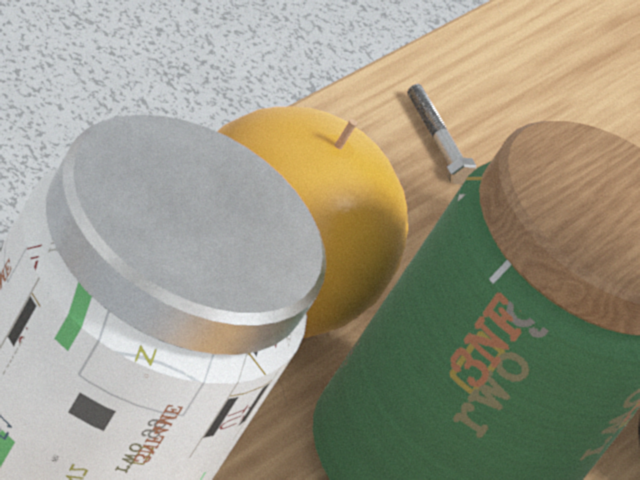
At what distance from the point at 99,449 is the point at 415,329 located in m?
0.122

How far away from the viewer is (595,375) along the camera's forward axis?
75.2 cm

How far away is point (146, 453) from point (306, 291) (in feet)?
0.186

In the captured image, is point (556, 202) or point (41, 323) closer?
point (41, 323)

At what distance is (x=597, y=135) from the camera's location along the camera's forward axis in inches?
30.88

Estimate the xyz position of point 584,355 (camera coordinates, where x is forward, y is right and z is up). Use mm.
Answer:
(746, 71, -31)

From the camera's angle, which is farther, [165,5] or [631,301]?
[165,5]

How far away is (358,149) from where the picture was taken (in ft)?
2.699

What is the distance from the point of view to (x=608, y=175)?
30.41 inches

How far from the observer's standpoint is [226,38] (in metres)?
2.327

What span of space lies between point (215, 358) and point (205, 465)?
0.139 ft

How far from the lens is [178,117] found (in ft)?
7.283

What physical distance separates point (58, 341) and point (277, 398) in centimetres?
16.7

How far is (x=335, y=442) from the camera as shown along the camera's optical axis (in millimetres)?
802

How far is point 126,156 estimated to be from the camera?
27.05 inches

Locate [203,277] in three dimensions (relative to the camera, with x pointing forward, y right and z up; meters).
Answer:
(0.668, -0.028, -0.009)

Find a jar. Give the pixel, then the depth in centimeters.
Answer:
[148,303], 65.9 centimeters

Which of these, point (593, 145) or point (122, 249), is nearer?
point (122, 249)
